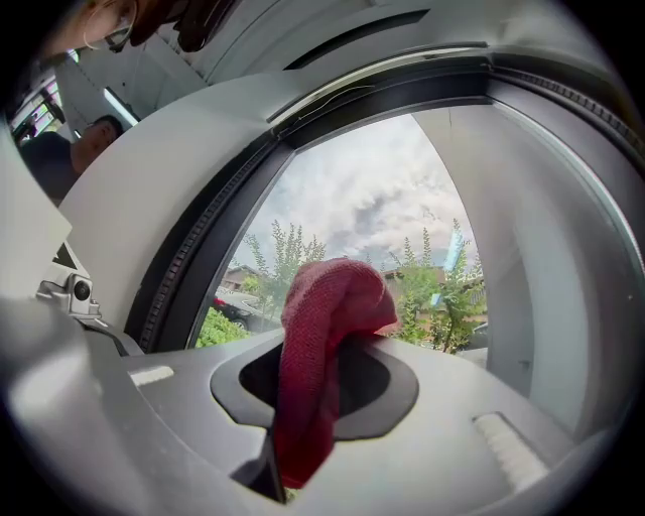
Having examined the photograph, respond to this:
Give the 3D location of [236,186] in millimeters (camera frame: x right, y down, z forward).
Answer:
(-215, -171, 332)

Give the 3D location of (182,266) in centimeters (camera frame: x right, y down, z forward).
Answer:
(-27.0, 2.1, 23.4)

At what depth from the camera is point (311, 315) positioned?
0.07 m

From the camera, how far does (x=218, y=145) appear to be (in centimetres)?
31.5

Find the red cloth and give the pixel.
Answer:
[326,353]

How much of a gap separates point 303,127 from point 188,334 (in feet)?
2.08

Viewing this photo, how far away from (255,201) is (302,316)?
0.40 m

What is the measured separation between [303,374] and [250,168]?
0.46 meters

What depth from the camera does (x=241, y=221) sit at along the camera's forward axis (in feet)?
1.14

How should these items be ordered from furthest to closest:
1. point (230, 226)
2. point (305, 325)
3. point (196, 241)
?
point (230, 226) > point (196, 241) > point (305, 325)

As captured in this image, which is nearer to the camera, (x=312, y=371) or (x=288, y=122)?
(x=312, y=371)

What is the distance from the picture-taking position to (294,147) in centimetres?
49.5

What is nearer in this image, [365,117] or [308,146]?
[365,117]

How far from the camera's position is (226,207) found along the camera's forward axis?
31.4cm

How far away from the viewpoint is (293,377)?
0.212ft

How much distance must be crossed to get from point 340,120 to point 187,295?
601 millimetres

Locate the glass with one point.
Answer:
[373,213]

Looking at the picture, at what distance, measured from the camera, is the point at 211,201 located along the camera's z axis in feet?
0.96

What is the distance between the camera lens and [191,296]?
24.4 centimetres
